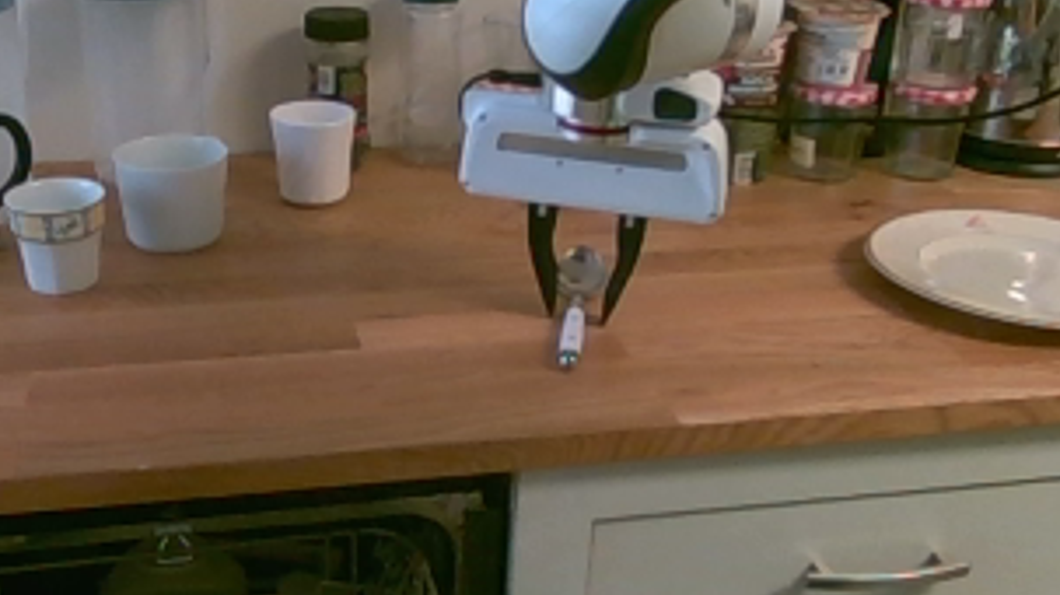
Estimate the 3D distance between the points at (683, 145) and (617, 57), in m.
0.185
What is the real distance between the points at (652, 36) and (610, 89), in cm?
4.1
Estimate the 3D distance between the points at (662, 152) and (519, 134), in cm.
10.6
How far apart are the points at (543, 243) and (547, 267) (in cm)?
2.1
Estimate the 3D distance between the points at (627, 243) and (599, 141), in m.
0.084
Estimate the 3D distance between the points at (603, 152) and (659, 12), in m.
0.223
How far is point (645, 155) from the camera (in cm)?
102.1
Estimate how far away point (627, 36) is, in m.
0.828
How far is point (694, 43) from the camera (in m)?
0.870
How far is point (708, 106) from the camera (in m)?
0.975
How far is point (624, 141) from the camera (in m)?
1.019
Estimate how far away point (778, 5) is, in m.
0.895
